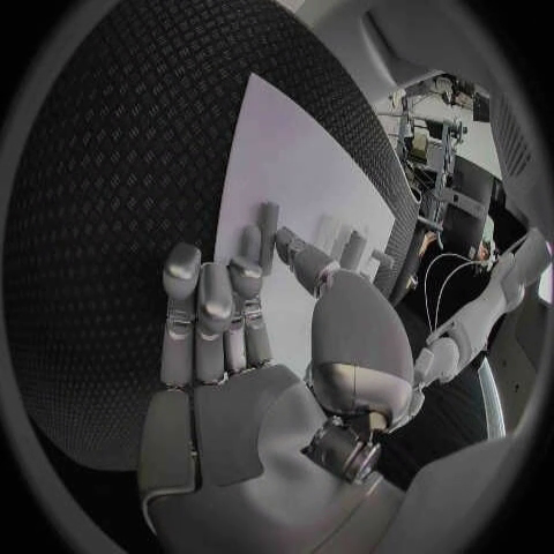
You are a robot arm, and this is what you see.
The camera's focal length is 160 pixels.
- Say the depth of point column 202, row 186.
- 0.096 m
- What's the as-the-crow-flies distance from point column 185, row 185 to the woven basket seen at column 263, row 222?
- No woven basket in view, so I can't say.
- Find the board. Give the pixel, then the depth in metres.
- column 289, row 173, 0.124 m
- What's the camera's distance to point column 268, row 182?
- 0.118 m
